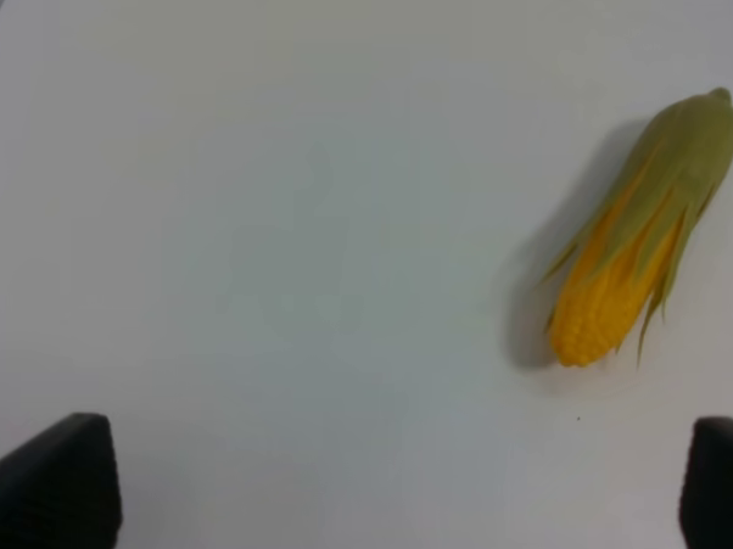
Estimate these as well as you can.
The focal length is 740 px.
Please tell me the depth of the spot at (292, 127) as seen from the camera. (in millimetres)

Depth: 350 mm.

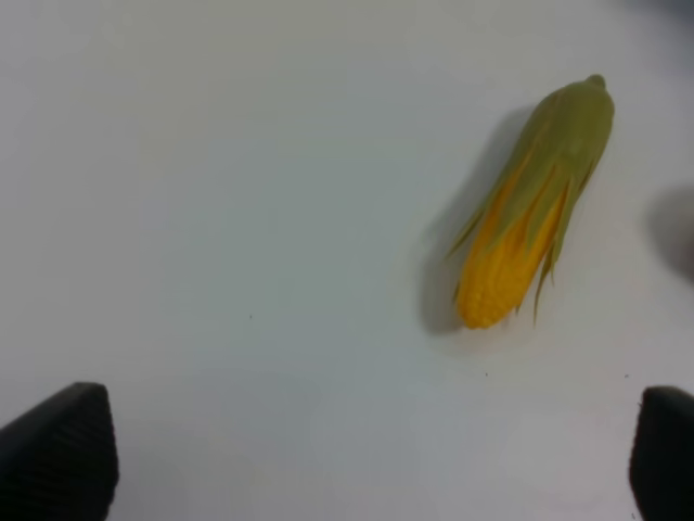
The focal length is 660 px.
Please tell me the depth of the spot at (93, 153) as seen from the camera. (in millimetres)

Depth: 334 mm.

